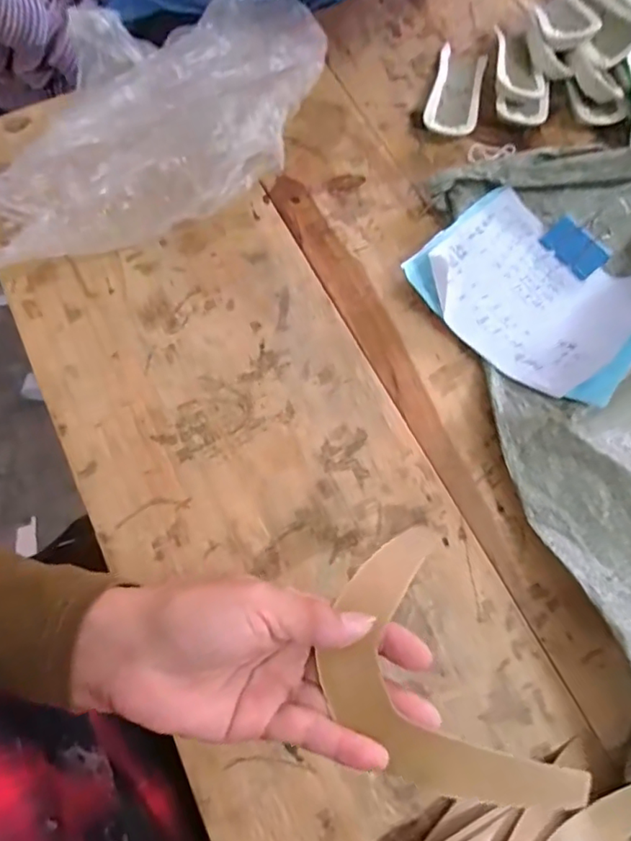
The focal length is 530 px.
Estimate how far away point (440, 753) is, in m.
0.253
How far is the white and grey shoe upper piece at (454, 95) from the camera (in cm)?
50.3
